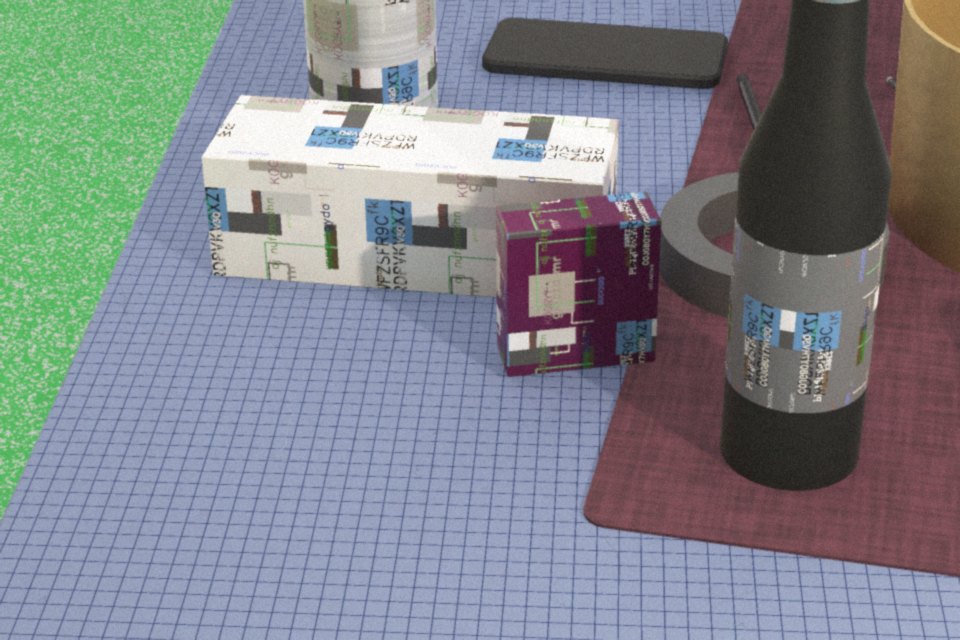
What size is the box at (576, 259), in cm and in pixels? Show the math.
Physical size ~ 8.1 cm
Edges: (571, 199), (587, 368)
Size in the image = sqrt((587 - 571)**2 + (368 - 199)**2) = 170 px
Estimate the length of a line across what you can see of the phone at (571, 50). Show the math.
Physical size ~ 14.5 cm
Edges: (488, 44), (724, 61)
Size in the image = sqrt((724 - 488)**2 + (61 - 44)**2) = 237 px
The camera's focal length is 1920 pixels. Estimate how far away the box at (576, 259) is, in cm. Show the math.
Distance = focal length * physical size / size in the image = 1920 * 8.1 / 170 = 91.5 cm
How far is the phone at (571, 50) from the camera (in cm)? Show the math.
Distance = focal length * physical size / size in the image = 1920 * 14.5 / 237 = 117.5 cm
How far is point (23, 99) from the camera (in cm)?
271.4
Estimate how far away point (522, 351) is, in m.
0.880
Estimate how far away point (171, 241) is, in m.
1.001
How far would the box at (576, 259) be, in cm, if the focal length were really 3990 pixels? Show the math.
Distance = focal length * physical size / size in the image = 3990 * 8.1 / 170 = 190.1 cm
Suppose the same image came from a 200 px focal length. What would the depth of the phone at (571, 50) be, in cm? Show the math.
Distance = focal length * physical size / size in the image = 200 * 14.5 / 237 = 12.2 cm
